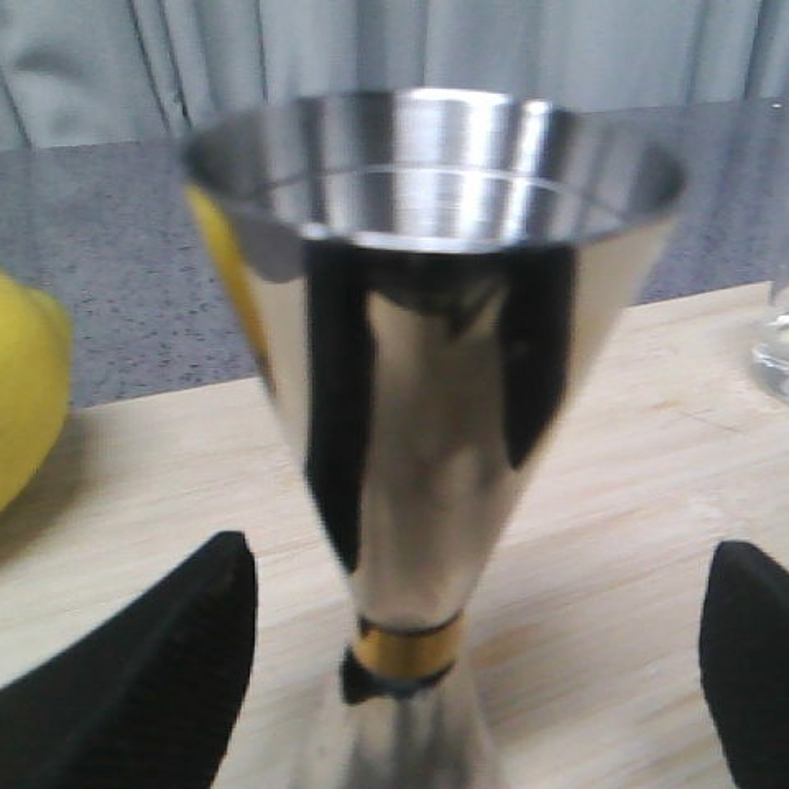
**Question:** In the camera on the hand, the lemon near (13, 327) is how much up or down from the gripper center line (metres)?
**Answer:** Up by 0.020 metres

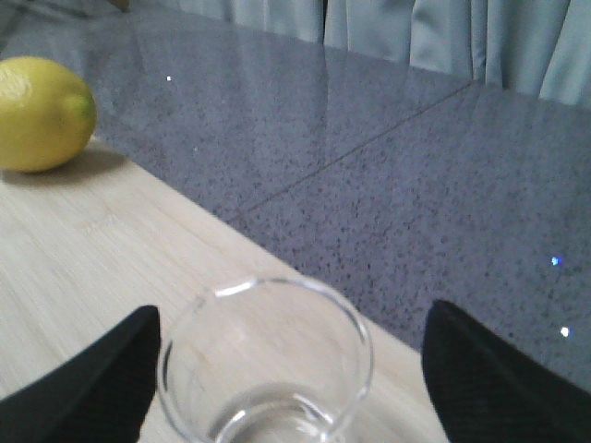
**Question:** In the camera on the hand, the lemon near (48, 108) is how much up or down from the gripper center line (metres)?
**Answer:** Up by 0.036 metres

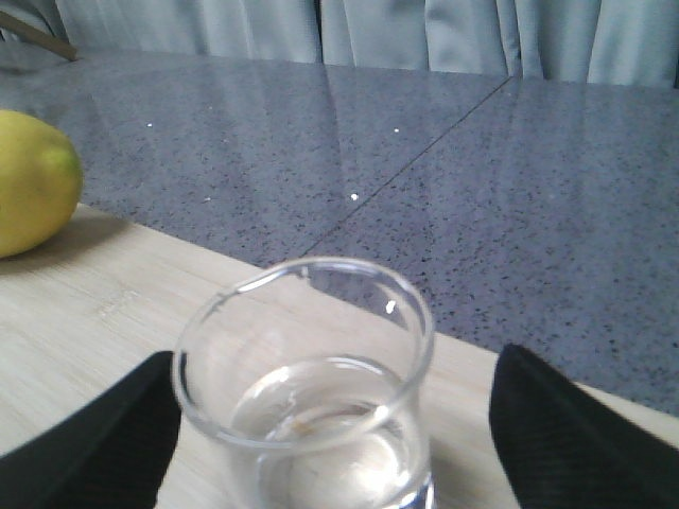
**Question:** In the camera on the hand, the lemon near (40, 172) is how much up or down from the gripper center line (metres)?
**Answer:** Up by 0.021 metres

